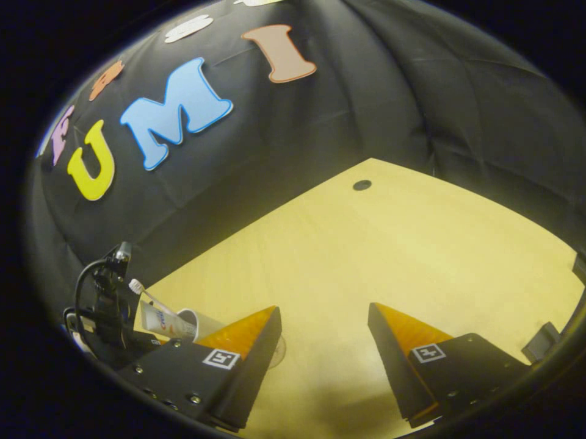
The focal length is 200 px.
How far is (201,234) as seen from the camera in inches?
24.31

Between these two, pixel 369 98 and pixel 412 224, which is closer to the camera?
pixel 412 224

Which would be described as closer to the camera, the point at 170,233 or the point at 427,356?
the point at 427,356

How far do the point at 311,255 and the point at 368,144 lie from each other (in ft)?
1.493

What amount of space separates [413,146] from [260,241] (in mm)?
576

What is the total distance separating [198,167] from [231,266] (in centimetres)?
33.7

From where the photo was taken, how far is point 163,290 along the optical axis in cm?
52.7

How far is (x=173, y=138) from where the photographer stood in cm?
45.9

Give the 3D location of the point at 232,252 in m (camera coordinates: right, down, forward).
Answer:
(-0.168, 0.102, 0.520)

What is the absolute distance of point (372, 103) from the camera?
1.543 feet

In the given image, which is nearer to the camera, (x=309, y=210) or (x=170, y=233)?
(x=309, y=210)

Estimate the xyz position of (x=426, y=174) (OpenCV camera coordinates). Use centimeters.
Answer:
(45.3, -18.5, 54.9)

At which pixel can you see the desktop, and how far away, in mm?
(416,244), 274 mm

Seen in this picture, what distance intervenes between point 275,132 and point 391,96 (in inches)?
14.89

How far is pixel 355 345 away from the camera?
19.9 centimetres

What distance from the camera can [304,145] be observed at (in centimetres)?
55.3

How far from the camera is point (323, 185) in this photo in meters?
0.597

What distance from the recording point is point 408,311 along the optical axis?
199mm
